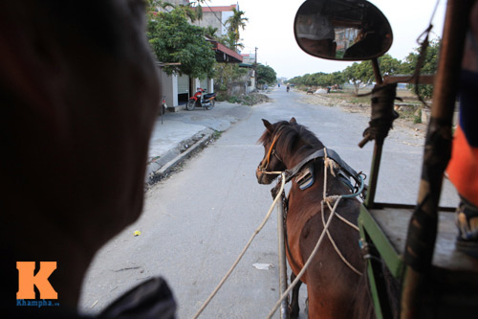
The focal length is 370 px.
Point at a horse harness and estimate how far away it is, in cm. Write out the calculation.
Pixel: (309, 180)
Edge pixels: (283, 204), (340, 158)
Size in pixels = sqrt((340 - 283)^2 + (204 - 158)^2) = 73 px
Physical size ≈ 42.5 cm
Depth = focal length * physical size / size in pixels = 370 * 42.5 / 73 = 215.4 cm
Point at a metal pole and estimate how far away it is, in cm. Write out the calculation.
Pixel: (377, 148)
Edge pixels: (371, 206), (377, 60)
Size in pixels = sqrt((377 - 371)^2 + (206 - 60)^2) = 146 px
Physical size ≈ 50.4 cm
Depth = focal length * physical size / size in pixels = 370 * 50.4 / 146 = 127.7 cm
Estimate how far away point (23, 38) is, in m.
0.734
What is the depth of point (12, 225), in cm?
78.0
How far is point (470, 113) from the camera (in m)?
1.150
